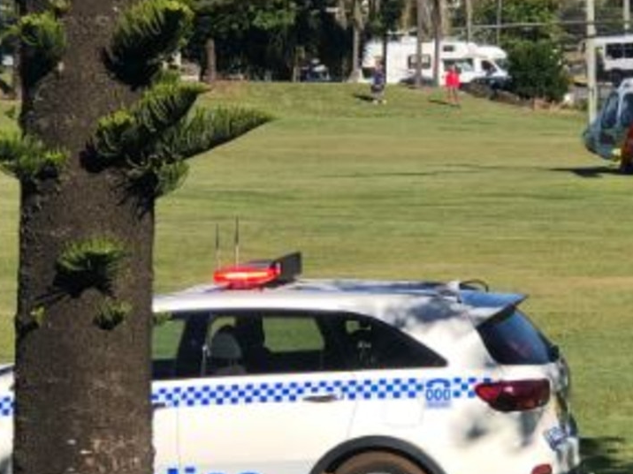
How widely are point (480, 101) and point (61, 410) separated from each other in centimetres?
7584

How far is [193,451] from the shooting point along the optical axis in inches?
363

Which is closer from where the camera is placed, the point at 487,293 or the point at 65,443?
the point at 65,443

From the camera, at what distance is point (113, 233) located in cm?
432

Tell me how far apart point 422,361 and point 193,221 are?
75.9ft

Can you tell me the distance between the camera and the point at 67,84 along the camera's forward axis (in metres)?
4.25

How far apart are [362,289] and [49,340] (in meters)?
5.50

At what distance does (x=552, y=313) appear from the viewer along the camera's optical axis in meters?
20.3

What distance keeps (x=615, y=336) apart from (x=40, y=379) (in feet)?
48.1

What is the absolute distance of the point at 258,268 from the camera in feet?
32.7

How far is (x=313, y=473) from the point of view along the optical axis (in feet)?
29.9

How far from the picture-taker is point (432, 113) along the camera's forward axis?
73.3 m

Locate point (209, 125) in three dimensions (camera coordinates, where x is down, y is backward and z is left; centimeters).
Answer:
(-26, -433, 25)

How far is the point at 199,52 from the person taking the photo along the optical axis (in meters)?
77.4

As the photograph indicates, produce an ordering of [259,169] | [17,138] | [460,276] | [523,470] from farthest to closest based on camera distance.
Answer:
[259,169], [460,276], [523,470], [17,138]

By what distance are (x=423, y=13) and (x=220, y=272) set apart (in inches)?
2575

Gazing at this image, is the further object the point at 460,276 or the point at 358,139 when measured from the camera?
the point at 358,139

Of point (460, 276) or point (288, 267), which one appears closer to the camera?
point (288, 267)

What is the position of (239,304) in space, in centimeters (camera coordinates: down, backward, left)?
(35, -954, 40)

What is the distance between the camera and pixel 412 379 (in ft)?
29.6

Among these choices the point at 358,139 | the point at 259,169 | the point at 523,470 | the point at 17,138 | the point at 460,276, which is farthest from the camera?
the point at 358,139

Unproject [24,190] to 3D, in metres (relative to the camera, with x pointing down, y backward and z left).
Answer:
(-0.11, -4.34, 0.68)

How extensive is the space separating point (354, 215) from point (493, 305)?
23.7 meters
